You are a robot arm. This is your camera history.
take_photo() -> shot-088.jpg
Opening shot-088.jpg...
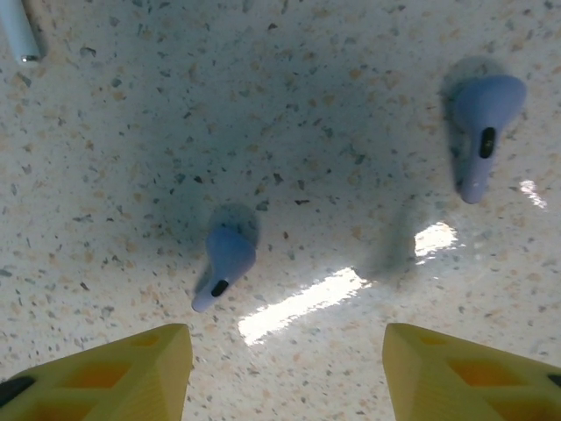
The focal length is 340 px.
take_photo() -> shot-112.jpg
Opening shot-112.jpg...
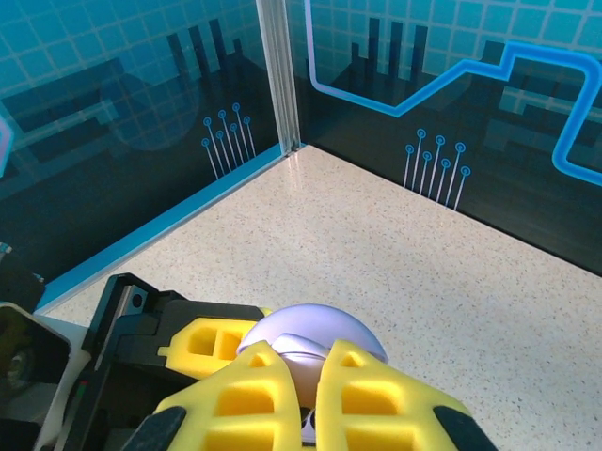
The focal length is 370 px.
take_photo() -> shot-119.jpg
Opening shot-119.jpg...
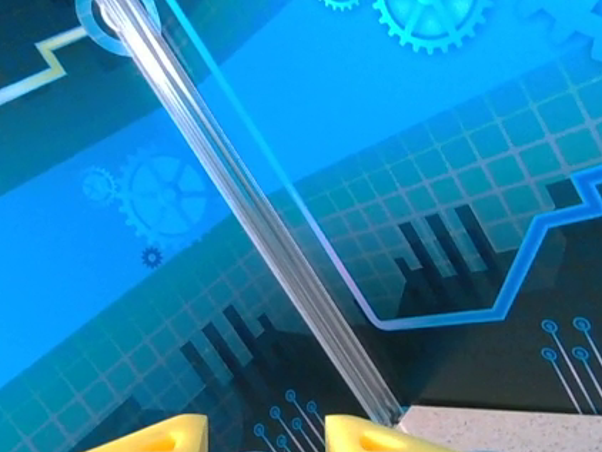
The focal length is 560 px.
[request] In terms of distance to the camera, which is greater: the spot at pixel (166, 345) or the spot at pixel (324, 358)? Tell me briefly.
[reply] The spot at pixel (324, 358) is further.
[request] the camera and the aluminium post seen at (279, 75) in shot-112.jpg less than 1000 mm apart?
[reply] yep
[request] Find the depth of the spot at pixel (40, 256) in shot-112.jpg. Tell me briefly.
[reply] 630 mm from the camera.
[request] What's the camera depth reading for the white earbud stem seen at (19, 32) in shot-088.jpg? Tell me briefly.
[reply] I'd say 90 mm.
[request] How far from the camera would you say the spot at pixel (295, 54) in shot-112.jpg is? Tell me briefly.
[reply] The depth is 764 mm.
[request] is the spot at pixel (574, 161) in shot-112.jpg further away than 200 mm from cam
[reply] yep
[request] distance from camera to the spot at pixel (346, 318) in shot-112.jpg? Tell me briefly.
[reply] The depth is 116 mm.
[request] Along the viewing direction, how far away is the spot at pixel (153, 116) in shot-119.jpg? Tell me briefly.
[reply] Estimated at 810 mm.
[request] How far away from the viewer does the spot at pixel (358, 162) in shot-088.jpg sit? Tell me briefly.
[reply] Its depth is about 99 mm.
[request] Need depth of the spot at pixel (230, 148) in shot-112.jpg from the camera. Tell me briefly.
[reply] Depth: 820 mm.
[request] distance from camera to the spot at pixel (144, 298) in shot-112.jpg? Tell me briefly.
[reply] That's 164 mm.
